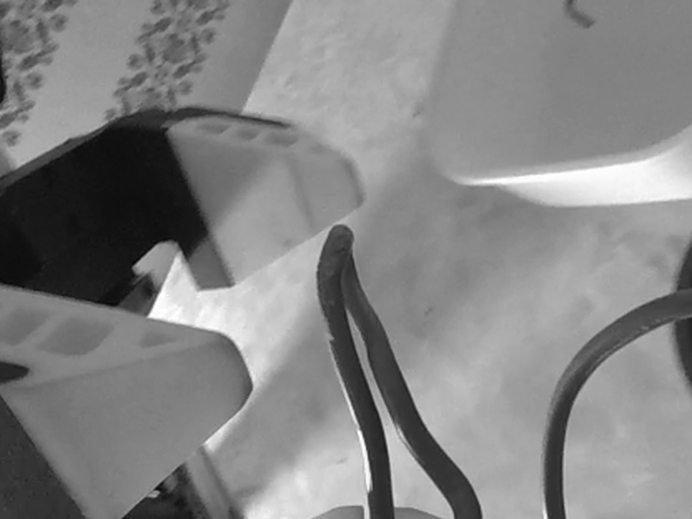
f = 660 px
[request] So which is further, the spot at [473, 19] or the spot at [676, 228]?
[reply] the spot at [473, 19]
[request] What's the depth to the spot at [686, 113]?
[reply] 28.4 centimeters
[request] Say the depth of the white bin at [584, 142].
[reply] 32.4 centimeters
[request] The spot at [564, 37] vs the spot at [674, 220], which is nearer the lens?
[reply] the spot at [674, 220]
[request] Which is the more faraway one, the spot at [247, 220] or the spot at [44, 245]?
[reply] the spot at [247, 220]
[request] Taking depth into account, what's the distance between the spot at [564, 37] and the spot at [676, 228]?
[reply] 13.8 centimeters
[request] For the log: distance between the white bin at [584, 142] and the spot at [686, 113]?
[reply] 5.0 centimeters
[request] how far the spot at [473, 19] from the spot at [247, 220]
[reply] 18.9 centimeters
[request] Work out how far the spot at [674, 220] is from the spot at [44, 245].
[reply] 24.2 centimeters
